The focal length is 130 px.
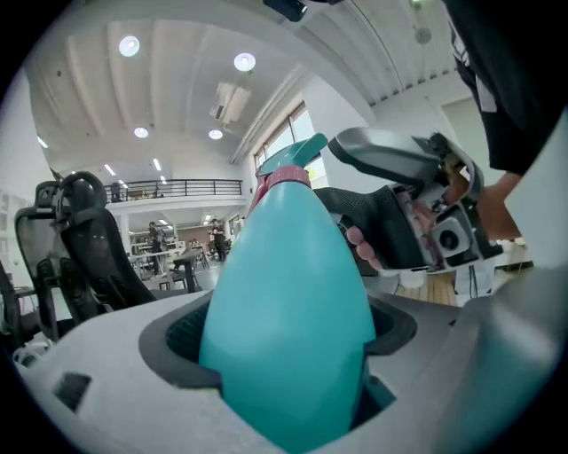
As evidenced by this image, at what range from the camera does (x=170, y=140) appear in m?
3.79

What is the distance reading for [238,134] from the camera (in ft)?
14.76

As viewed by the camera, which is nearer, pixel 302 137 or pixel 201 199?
pixel 302 137

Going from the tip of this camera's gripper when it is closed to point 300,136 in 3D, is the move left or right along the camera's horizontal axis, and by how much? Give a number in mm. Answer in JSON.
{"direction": "right", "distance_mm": 457}

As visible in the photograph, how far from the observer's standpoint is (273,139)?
438.1 centimetres

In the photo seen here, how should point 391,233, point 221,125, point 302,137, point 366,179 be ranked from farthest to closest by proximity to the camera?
point 221,125 → point 302,137 → point 366,179 → point 391,233

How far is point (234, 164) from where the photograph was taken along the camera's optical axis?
218.89 inches

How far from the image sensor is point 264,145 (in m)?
4.79

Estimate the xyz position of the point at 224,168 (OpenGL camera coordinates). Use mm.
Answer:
(-2657, 2582, -5304)

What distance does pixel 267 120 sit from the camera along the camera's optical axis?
3.83m

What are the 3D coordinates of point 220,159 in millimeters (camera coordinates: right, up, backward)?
(-2793, 2952, -5145)

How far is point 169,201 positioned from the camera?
4060 mm

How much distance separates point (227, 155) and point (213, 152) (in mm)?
638

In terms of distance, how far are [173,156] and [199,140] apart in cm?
124.6

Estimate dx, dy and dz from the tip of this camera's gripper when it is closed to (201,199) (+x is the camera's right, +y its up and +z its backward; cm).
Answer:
(-334.5, 113.8, -473.8)

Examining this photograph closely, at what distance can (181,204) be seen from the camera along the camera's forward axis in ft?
14.34

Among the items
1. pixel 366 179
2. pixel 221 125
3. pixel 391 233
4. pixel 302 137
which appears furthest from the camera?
pixel 221 125

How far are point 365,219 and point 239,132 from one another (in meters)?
6.03

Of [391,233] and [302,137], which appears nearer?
[391,233]

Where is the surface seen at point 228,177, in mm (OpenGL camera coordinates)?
(-2486, 2174, -5477)

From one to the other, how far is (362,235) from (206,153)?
6522 mm

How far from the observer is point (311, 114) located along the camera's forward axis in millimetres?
2614

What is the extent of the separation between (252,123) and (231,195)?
3.00 metres

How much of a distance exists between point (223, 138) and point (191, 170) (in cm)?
187.5

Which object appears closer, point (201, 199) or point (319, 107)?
point (319, 107)

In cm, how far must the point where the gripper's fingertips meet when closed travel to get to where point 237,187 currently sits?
626.6
